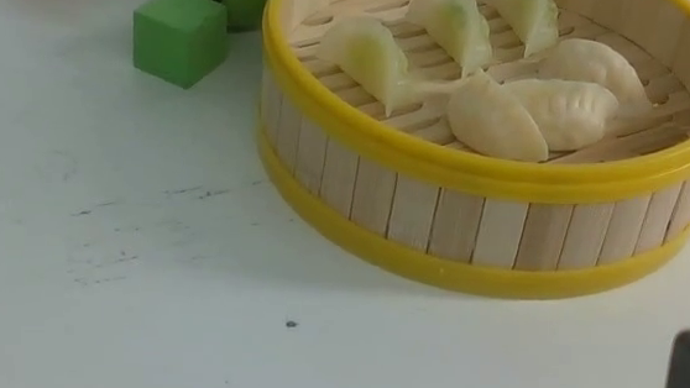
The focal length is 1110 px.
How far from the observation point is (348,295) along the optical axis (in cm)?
46.0

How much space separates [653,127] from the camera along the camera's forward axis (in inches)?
20.19

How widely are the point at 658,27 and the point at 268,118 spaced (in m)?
0.20

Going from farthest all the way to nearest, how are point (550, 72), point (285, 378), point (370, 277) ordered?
1. point (550, 72)
2. point (370, 277)
3. point (285, 378)

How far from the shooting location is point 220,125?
1.773 ft

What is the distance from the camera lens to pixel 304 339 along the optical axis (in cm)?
43.9

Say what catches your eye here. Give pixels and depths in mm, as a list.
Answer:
- steamer (498, 177): 433 mm

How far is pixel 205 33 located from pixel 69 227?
0.439ft

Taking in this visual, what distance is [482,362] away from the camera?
44.1 centimetres

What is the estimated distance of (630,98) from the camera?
0.52 meters

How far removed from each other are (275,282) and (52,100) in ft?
0.53

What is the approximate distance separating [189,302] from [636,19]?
278 mm

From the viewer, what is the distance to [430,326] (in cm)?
45.2

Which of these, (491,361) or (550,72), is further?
(550,72)

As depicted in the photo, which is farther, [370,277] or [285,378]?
[370,277]

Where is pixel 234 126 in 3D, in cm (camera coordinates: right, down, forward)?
(-5.4, -3.3, 54.0)

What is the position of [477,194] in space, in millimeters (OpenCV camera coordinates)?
(52, 0, 438)

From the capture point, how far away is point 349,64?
0.52 meters
